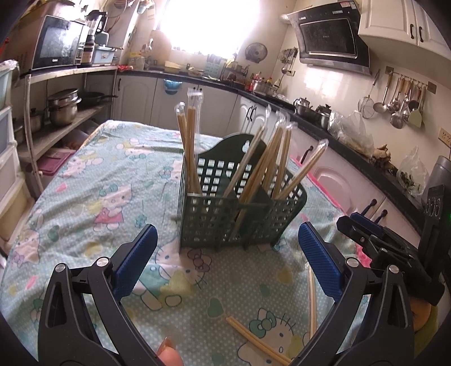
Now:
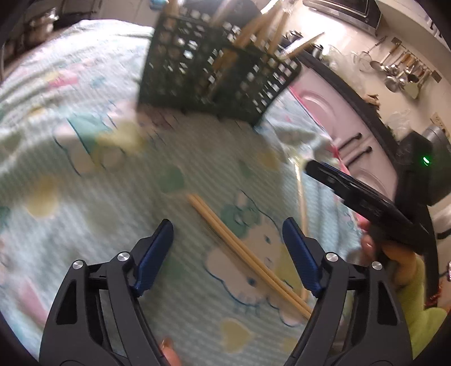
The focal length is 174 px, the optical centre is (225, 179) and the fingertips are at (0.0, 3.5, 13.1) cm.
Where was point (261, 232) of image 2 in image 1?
[276, 331]
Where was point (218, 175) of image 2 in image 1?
[245, 300]
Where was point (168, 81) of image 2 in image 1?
[200, 233]
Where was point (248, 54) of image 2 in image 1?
[260, 206]
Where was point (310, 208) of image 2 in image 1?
[319, 303]
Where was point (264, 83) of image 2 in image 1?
[276, 217]
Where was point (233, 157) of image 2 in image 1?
[256, 284]
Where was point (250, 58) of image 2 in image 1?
[261, 209]
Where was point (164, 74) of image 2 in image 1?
[196, 230]
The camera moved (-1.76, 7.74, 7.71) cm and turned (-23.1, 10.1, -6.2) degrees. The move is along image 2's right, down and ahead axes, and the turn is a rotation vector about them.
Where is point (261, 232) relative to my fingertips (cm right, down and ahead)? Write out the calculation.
Same point in image 1: (276, 331)
Lens distortion: too large to triangulate
Depth ≈ 15.0 cm
Right of the camera ≈ 3.3 cm
Down from the camera ≈ 4.8 cm
Offset = (right, down, depth) − fingertips = (3.3, 4.8, 15.0) − (0.0, 3.5, 13.1) = (3.3, 1.3, 1.9) cm
Between the fingers? maybe
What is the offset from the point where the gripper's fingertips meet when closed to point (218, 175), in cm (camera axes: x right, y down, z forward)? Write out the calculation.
Same point in image 1: (245, 300)
Lens distortion: too large to triangulate
Depth ≈ 16.2 cm
Right of the camera = (x − centre x) × depth / focal length = (218 − 225) × 16.2 / 174 = -0.7 cm
Down from the camera = (y − centre y) × depth / focal length = (175 − 179) × 16.2 / 174 = -0.4 cm
Offset = (right, down, depth) − fingertips = (-0.7, -0.4, 16.2) − (0.0, 3.5, 13.1) = (-0.7, -3.9, 3.1) cm
Between the fingers? no
